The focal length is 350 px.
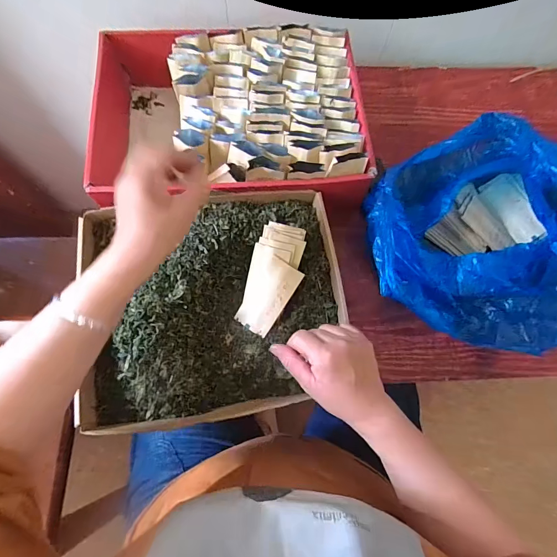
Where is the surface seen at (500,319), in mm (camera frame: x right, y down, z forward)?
(316, 58, 492)

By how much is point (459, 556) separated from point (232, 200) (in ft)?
1.504

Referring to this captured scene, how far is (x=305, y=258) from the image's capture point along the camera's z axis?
0.487 meters

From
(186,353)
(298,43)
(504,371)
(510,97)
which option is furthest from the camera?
(510,97)

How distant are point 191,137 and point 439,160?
39.2 centimetres

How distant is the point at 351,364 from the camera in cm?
36.4

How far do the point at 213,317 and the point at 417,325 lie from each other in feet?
0.982

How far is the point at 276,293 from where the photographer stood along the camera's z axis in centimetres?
47.9

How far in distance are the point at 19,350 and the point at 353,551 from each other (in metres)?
0.311

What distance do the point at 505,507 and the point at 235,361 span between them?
104.9 centimetres

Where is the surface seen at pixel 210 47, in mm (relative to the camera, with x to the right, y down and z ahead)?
(-106, -360, 541)

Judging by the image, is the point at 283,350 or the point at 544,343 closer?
the point at 283,350

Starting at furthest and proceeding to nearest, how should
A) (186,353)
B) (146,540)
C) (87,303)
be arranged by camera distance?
(186,353) → (87,303) → (146,540)

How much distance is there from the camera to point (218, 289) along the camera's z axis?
487mm

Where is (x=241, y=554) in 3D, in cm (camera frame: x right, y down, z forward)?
(-2.7, 20.2, 25.3)

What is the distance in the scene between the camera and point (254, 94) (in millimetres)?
509

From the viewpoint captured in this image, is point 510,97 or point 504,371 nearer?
point 504,371

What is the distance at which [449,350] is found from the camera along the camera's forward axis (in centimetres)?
50.6

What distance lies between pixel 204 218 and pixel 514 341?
45.6 centimetres

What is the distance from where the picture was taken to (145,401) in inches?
16.45

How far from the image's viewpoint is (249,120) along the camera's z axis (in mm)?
497

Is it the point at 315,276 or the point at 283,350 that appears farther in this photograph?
the point at 315,276

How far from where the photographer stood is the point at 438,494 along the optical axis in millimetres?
343
